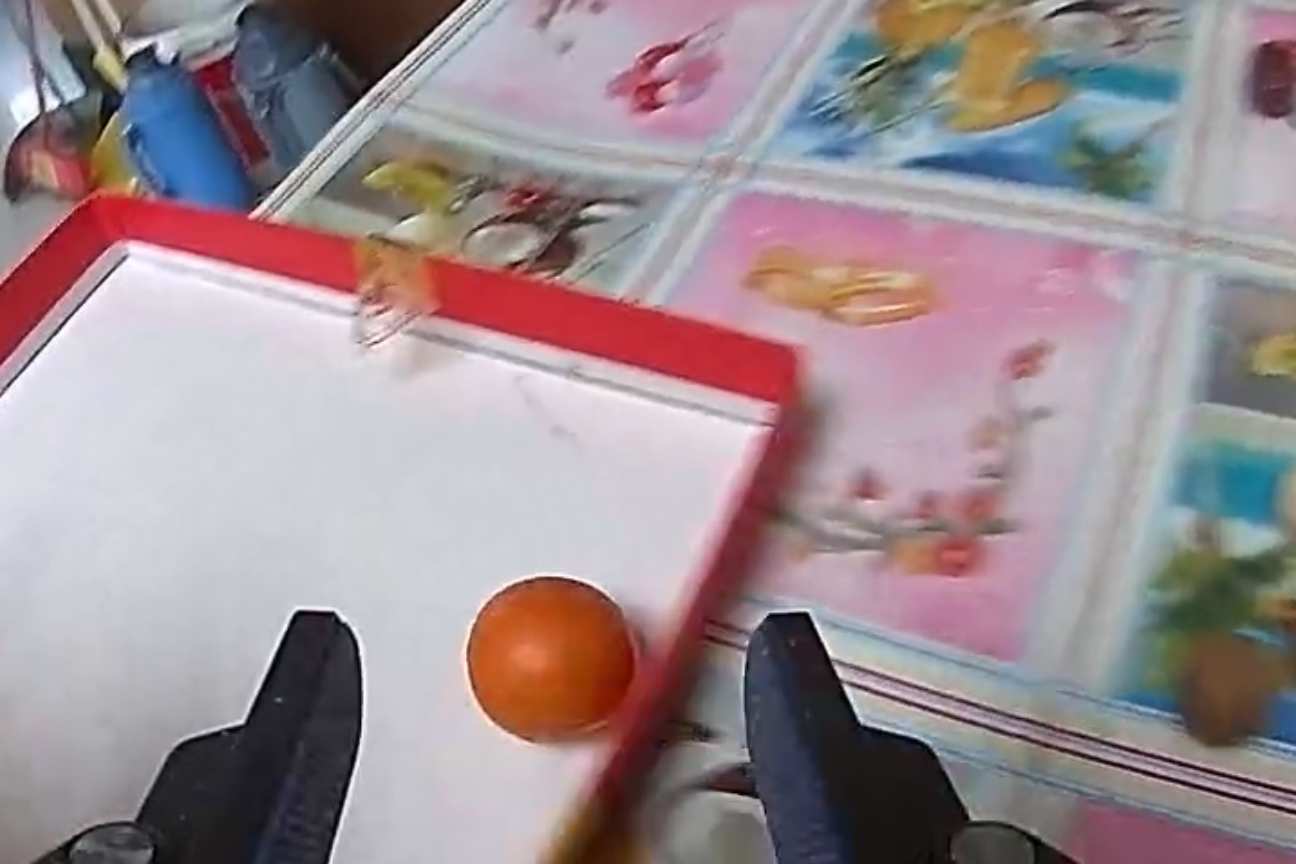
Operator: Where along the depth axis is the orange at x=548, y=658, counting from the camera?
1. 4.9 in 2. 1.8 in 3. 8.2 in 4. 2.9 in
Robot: 3.
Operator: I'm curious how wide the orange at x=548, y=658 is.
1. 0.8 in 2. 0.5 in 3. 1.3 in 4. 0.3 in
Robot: 3.
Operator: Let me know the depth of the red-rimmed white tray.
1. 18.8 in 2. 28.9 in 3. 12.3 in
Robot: 3.
